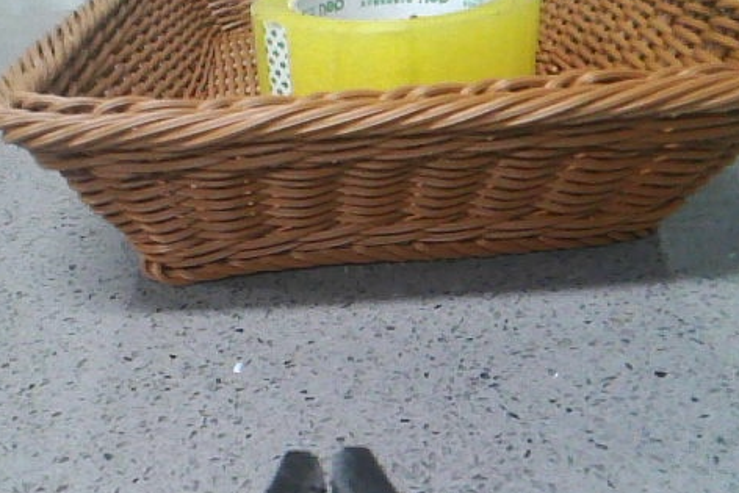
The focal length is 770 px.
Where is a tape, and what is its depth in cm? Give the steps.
Location: (331, 33)
Edges: (256, 40), (537, 20)
Span in pixels = sqrt((537 - 256)^2 + (40 - 20)^2) = 282 px
Actual span: about 10.2 cm
Distance from the camera = focal length * actual span / span in pixels = 770 * 10.2 / 282 = 27.9 cm
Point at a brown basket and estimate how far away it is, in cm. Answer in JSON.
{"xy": [666, 72], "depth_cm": 19.9}
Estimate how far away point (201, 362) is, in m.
0.22
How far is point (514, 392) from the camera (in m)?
0.20
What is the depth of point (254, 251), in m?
0.24
